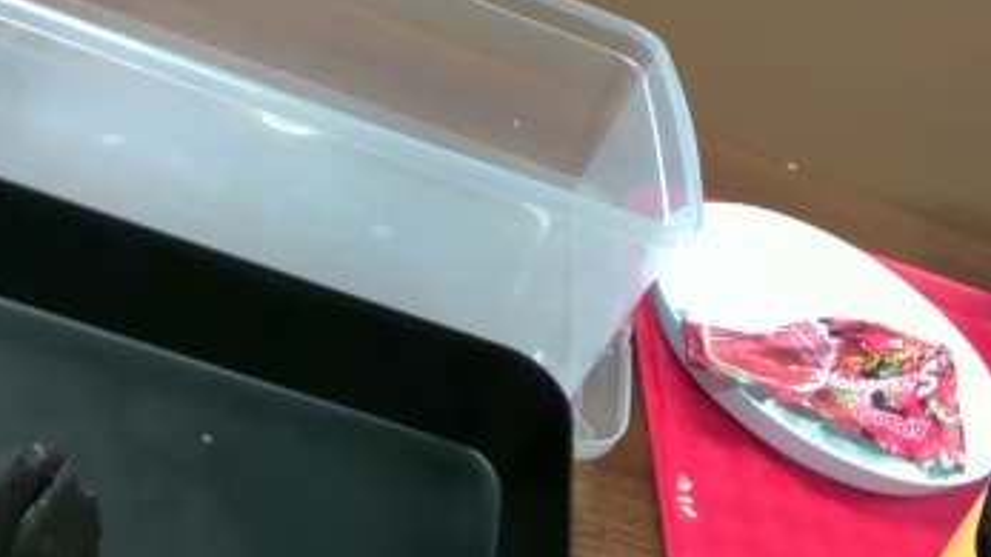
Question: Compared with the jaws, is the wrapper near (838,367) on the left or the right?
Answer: Right

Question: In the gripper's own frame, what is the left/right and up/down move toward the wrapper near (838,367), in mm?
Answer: Right: 124 millimeters and down: 173 millimeters

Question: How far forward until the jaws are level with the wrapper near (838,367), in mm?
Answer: 242 millimeters

